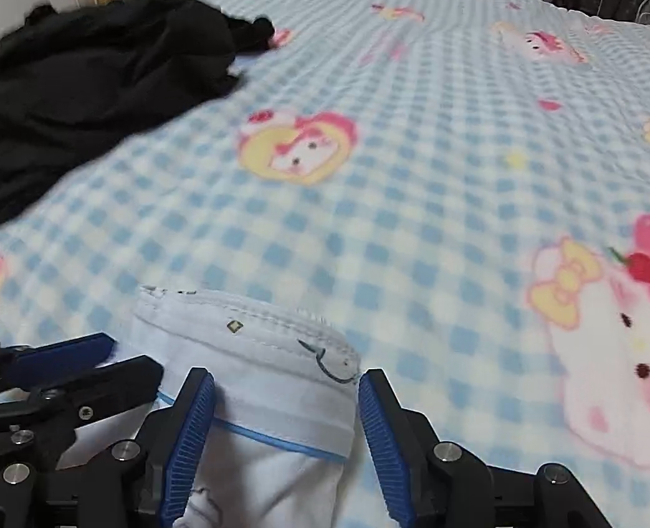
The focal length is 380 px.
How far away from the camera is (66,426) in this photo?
0.091 metres

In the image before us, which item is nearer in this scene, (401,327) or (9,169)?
(401,327)

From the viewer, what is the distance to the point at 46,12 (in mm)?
346

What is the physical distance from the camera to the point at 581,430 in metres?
0.137

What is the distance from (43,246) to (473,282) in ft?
0.961

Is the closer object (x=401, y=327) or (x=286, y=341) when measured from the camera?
(x=286, y=341)

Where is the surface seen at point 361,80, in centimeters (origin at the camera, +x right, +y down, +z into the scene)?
(4.6, -21.2, 40.5)

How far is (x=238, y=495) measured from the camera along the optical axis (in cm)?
10.9

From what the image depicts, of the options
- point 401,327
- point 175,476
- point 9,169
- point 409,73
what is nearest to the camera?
point 175,476

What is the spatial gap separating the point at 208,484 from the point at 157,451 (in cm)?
5.0

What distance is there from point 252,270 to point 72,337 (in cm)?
11.5

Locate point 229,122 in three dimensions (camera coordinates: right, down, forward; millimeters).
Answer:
(-89, -135, 339)

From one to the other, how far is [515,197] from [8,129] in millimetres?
487

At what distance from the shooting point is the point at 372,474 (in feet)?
0.468

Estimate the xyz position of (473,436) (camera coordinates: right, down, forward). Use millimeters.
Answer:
(70, 77, 153)

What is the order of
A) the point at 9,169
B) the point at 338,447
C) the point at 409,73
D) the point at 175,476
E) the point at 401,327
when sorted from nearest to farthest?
the point at 175,476 < the point at 338,447 < the point at 401,327 < the point at 9,169 < the point at 409,73

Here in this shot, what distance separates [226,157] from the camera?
0.298 m

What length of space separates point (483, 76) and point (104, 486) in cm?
51.5

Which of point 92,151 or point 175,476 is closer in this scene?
point 175,476

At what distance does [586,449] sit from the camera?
129mm

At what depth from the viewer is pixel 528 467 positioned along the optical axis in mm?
133

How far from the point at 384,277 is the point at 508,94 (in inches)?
12.62

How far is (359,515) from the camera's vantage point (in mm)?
130
